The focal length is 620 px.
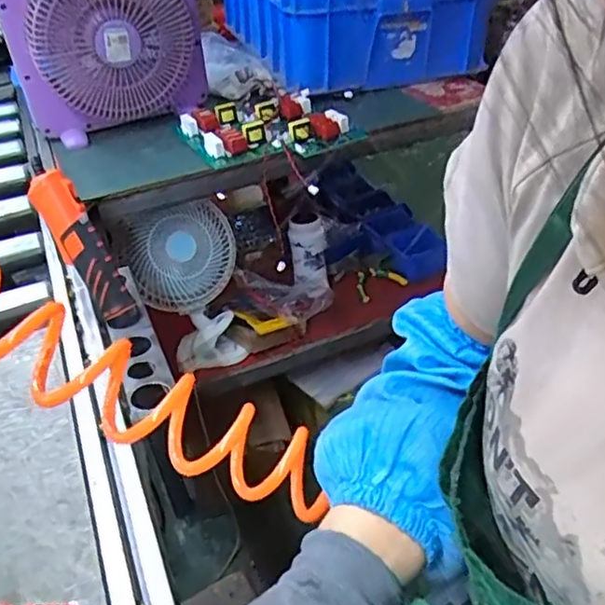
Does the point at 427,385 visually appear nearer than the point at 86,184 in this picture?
Yes

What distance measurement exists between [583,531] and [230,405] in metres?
0.996

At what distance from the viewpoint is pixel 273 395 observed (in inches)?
48.83

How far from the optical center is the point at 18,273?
0.854 meters

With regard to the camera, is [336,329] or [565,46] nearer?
[565,46]

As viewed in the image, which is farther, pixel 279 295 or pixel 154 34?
pixel 279 295

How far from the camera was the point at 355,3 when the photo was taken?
1.024 m

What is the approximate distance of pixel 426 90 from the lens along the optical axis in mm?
1145

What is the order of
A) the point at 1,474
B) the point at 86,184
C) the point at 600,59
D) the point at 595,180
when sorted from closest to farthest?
1. the point at 595,180
2. the point at 600,59
3. the point at 1,474
4. the point at 86,184

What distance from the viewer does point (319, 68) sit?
42.58 inches

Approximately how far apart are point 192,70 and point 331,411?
73.2cm

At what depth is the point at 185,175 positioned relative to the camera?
912mm

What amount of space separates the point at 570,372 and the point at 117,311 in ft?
1.845

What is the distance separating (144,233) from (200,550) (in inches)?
26.82

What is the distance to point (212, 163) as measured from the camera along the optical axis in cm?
93.5

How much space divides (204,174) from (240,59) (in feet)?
1.479

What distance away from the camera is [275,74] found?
1.154m

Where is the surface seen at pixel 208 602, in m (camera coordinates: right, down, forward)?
(-0.158, 0.502, 1.034)

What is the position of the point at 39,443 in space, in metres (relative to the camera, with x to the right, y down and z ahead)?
(-0.233, 0.125, 0.546)

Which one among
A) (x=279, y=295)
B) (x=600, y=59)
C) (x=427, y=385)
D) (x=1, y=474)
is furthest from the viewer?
(x=279, y=295)

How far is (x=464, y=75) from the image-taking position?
116.2 centimetres

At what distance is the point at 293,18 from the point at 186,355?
620mm

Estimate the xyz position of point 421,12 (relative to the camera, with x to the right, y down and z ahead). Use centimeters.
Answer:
(20.8, -50.6, 107.6)
